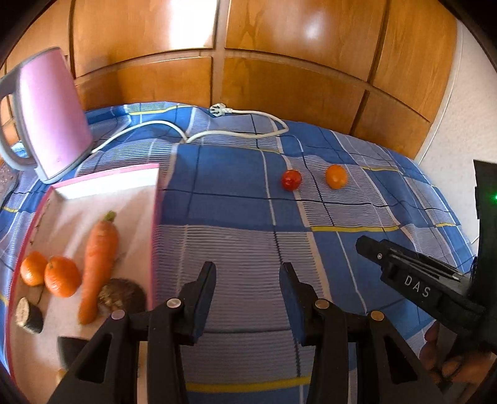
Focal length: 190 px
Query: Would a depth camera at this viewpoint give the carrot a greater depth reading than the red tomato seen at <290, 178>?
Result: no
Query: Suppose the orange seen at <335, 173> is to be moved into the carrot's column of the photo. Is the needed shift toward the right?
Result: no
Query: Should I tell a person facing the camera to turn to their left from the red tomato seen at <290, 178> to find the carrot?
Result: no
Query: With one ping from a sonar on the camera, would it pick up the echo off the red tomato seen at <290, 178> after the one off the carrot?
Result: yes
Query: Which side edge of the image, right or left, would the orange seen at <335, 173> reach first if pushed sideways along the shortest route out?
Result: right
